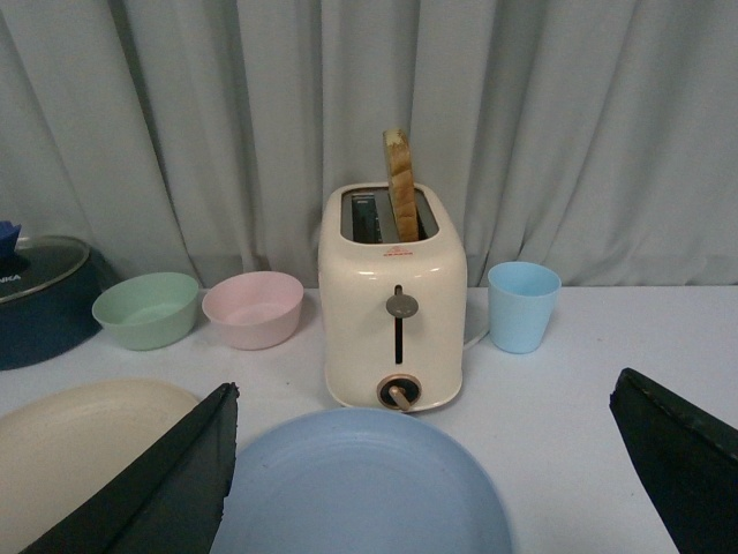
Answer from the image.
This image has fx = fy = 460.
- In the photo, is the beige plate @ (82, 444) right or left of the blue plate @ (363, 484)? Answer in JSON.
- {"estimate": "left"}
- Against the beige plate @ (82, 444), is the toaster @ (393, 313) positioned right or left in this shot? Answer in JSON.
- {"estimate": "right"}
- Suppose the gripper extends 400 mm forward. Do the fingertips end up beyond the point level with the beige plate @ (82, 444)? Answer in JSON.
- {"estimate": true}
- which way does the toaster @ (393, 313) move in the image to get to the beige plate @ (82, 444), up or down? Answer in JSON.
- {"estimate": "down"}
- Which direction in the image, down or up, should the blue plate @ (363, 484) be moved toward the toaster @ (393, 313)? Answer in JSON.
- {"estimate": "up"}
